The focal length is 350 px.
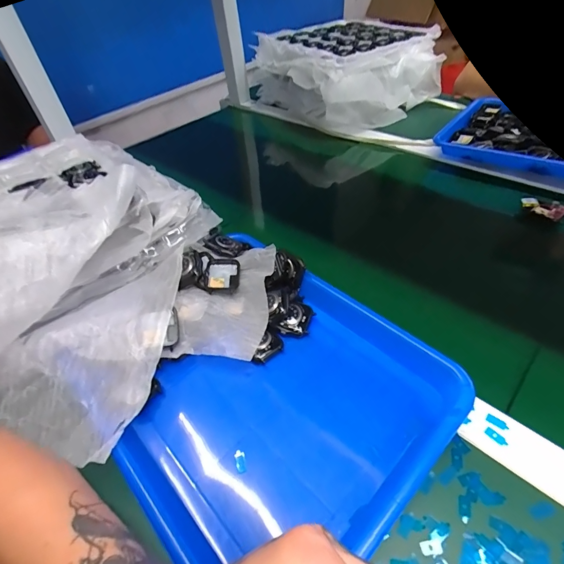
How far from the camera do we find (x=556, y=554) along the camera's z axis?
22.9 cm

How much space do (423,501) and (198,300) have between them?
261mm

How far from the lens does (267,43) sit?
0.76 metres

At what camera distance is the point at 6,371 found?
12.25 inches

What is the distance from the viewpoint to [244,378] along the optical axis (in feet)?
1.12

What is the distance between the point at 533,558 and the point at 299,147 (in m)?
0.83

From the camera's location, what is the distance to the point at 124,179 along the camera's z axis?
324 mm

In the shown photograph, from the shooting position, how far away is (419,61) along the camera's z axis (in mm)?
715

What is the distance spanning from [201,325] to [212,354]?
0.107 ft

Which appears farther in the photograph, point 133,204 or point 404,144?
point 404,144

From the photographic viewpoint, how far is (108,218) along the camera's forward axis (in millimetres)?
330

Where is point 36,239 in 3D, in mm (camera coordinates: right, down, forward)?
(-232, -40, 329)

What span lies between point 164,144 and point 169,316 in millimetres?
622

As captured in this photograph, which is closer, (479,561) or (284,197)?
(479,561)

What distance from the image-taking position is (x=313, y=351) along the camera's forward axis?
0.35 metres

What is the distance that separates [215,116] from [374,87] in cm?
40.1

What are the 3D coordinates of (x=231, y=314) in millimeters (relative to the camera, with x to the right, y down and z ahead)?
(-52, 34, 362)

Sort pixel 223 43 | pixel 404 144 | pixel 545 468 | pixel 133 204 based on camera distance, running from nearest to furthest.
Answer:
pixel 545 468, pixel 133 204, pixel 404 144, pixel 223 43

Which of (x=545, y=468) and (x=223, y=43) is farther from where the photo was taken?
(x=223, y=43)

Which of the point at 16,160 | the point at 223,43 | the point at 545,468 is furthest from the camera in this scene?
the point at 223,43

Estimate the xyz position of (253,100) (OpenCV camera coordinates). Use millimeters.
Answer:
(-73, -456, 874)

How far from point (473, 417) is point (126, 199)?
37.0 centimetres

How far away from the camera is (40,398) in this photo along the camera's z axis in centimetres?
31.2
